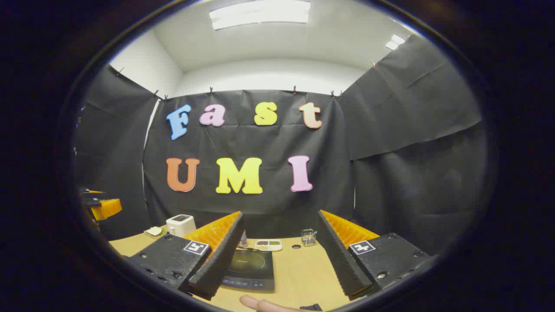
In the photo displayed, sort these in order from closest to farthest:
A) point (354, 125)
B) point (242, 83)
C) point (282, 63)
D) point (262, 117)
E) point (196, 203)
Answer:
point (196, 203)
point (354, 125)
point (262, 117)
point (242, 83)
point (282, 63)

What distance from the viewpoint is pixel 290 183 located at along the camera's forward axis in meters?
1.031

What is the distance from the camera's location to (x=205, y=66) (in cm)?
216.9

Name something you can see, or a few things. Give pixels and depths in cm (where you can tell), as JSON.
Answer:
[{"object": "toaster", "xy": [181, 224], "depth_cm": 59.9}, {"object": "small plate", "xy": [153, 232]}, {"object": "table", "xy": [299, 273]}, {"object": "jar", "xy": [309, 237], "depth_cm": 68.8}, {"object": "cooktop", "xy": [251, 269]}, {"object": "divided tray", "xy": [268, 245], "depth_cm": 69.9}]

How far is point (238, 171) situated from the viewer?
1.054 m

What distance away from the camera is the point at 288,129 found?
115.9 cm

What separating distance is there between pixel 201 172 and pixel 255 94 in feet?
3.240

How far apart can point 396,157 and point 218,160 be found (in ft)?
4.169

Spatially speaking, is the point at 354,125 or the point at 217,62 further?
the point at 217,62

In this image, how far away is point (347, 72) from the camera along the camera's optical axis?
212.9 centimetres

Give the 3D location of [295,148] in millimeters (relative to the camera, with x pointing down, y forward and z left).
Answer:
(-102, 1114, -138)

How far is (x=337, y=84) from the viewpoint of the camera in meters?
1.970

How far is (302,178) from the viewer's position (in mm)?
1026

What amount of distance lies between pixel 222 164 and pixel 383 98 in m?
1.358

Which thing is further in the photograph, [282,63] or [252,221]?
[282,63]

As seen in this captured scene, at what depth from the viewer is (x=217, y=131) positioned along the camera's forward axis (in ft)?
3.654

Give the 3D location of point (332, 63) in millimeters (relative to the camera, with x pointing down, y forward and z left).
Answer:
(-2435, 2201, -1194)

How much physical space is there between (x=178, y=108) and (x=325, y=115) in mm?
1549
